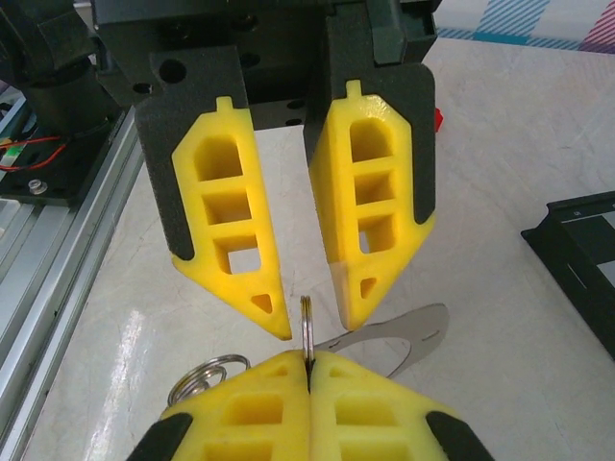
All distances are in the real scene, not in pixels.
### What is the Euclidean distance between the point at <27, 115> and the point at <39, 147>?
Looks like 74 mm.

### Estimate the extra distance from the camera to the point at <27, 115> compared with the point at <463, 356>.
Roughly 117 mm.

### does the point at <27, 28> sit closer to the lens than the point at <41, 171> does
yes

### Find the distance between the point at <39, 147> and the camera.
That's 345 mm.

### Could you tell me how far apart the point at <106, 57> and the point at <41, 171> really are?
I'd say 286 mm.

